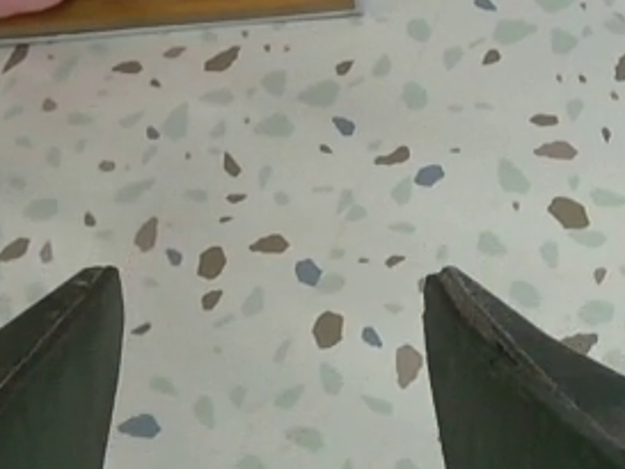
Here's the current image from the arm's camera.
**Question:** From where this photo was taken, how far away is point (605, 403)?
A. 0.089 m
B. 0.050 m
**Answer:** A.

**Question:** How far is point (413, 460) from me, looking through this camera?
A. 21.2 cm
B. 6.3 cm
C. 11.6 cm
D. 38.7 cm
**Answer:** D.

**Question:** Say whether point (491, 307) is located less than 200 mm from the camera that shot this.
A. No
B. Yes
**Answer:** B.

